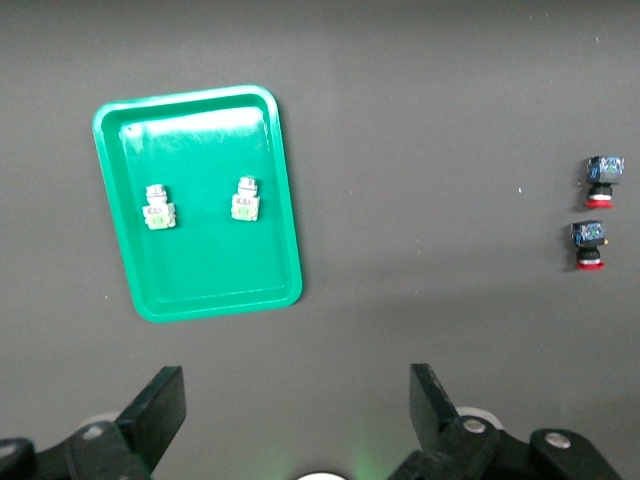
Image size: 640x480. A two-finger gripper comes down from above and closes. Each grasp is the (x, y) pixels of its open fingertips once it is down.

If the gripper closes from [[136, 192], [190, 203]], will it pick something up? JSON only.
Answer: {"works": true}

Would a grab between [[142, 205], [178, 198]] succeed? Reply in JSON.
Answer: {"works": true}

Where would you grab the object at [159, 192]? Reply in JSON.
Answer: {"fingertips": [[140, 204], [185, 208]]}

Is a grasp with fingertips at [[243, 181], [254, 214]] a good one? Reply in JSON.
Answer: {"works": false, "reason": "too_narrow"}

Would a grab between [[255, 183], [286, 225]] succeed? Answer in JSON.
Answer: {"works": false, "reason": "finger_hits_object"}

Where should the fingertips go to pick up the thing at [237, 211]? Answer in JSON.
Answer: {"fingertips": [[229, 194], [267, 200]]}

